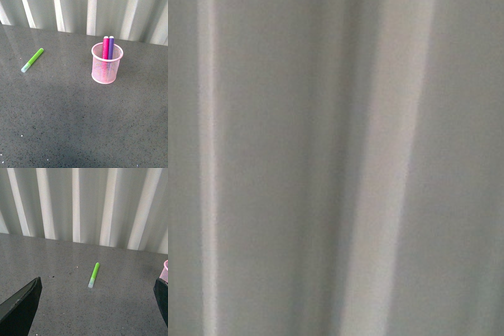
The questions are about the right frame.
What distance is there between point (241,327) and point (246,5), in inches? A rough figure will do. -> 12 inches
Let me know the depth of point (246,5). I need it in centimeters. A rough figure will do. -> 36 centimeters
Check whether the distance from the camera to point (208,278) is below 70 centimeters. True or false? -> True
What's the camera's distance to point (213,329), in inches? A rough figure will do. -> 19 inches
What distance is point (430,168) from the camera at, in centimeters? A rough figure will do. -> 40 centimeters
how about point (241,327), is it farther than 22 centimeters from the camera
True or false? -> True
